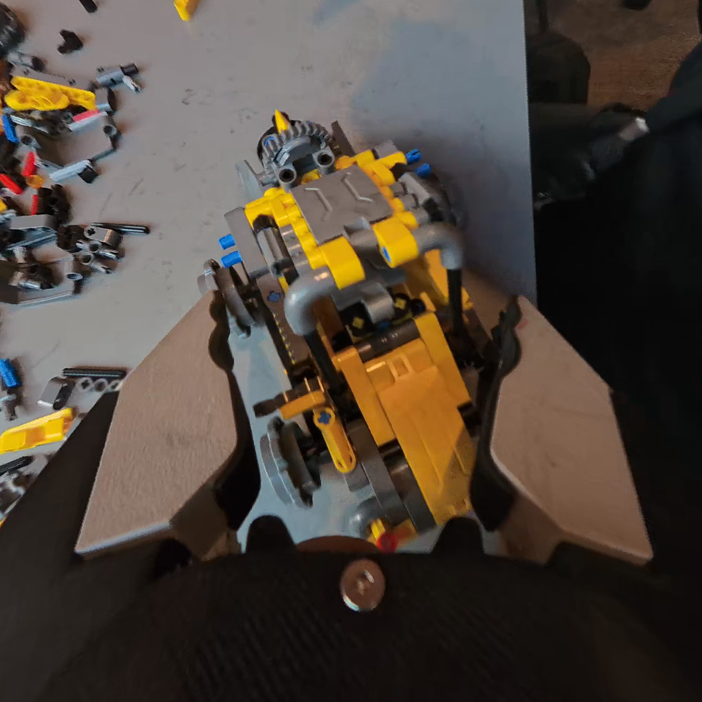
<question>At what distance from the camera does the spot at x=380, y=638 appear?
a) 48 millimetres b) 22 millimetres</question>
<answer>a</answer>
<question>Need depth of the grey desk at x=357, y=22 from the camera.
a) 107 millimetres b) 51 millimetres c) 227 millimetres</question>
<answer>c</answer>
<question>What is the depth value of the spot at x=355, y=168?
a) 289 millimetres b) 187 millimetres c) 122 millimetres</question>
<answer>c</answer>
<question>Depth-wise, which is further back, the spot at x=117, y=477 or the spot at x=51, y=134?
a) the spot at x=117, y=477 b) the spot at x=51, y=134</question>
<answer>b</answer>
<question>From where this photo was taken, how far away is the spot at x=515, y=71?
a) 211 millimetres b) 119 millimetres</question>
<answer>a</answer>
